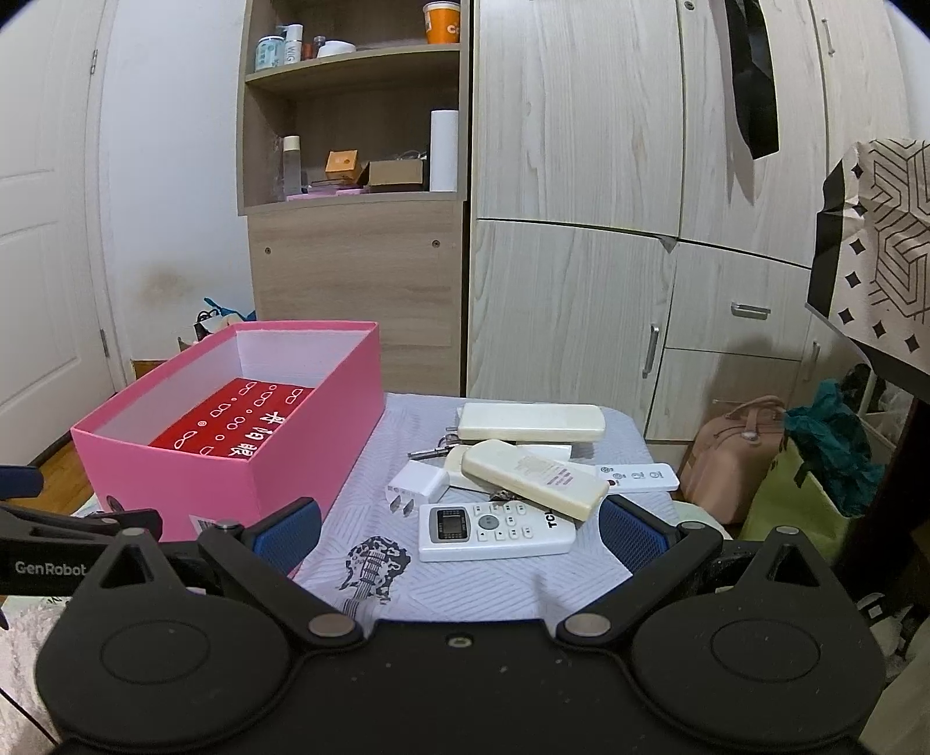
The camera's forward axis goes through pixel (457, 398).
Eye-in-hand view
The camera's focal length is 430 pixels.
<question>What are the camera-frame x, y, z coordinates of the white plug, in cm? The axes are x forward, y left, z up.</question>
<answer>(35.6, 3.4, -6.9)</answer>
